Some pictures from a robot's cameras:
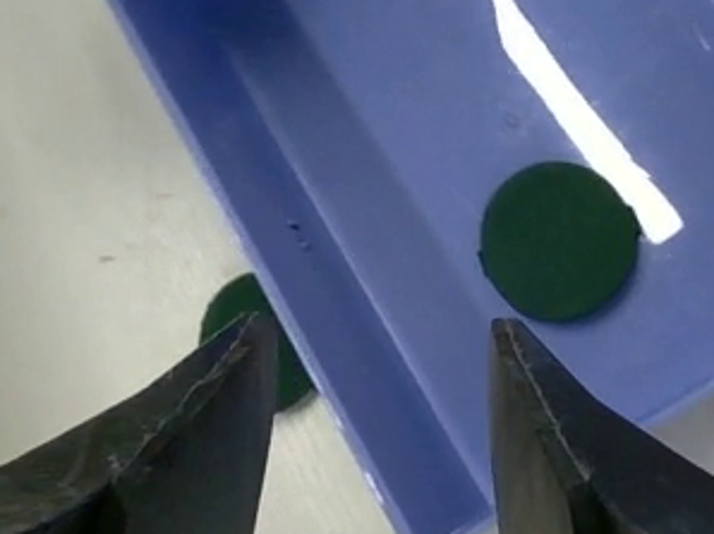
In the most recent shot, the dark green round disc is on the right.
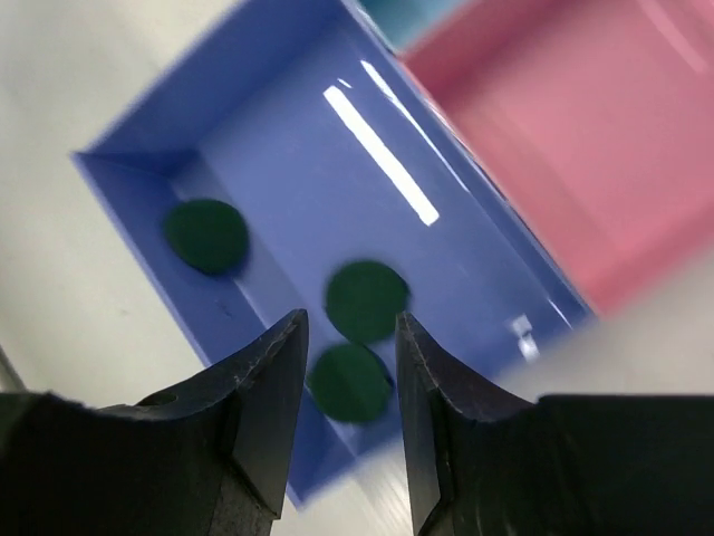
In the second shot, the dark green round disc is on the left.
